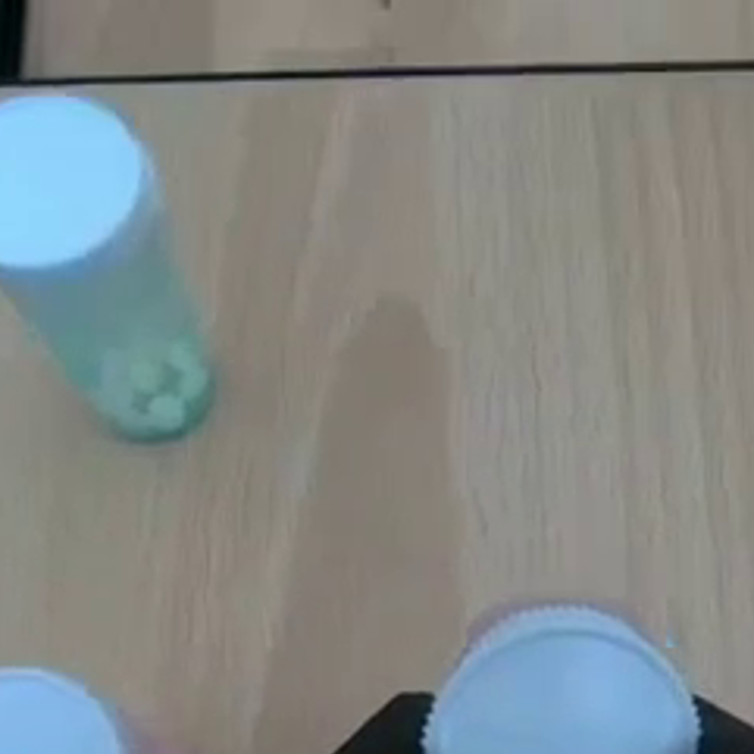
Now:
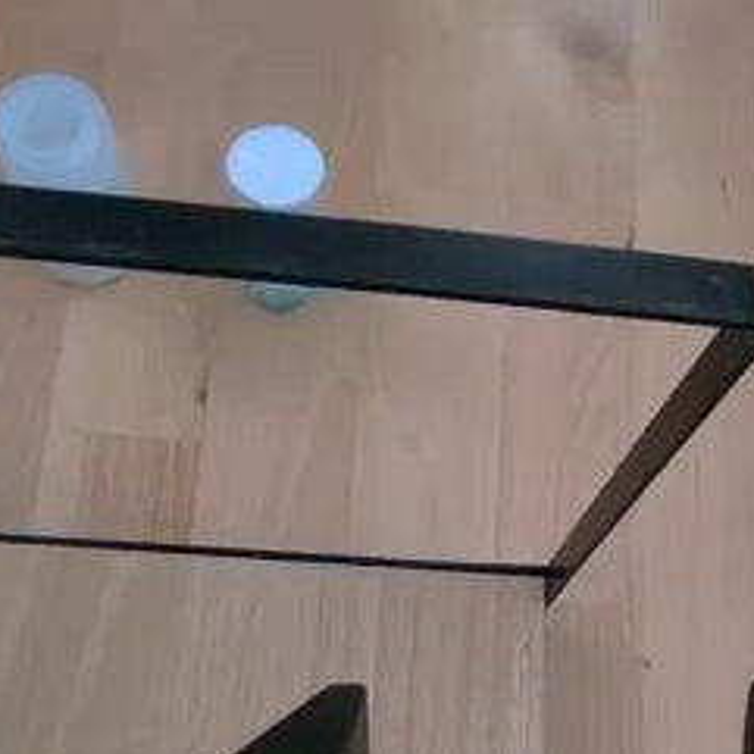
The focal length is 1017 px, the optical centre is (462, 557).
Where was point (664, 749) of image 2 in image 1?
out of view
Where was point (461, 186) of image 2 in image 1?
out of view
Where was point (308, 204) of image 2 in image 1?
out of view
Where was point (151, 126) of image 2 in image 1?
out of view
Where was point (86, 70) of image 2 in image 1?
out of view
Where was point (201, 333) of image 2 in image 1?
out of view
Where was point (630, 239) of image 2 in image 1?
out of view
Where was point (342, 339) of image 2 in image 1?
out of view
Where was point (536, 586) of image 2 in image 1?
out of view
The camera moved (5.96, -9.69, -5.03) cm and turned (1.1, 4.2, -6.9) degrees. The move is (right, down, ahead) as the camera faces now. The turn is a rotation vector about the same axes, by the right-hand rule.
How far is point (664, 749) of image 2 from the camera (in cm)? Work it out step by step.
In image 1: out of view, so can't triangulate
Depth ≈ 31.4 cm
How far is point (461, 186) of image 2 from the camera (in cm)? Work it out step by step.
In image 1: out of view, so can't triangulate
Depth ≈ 35.7 cm
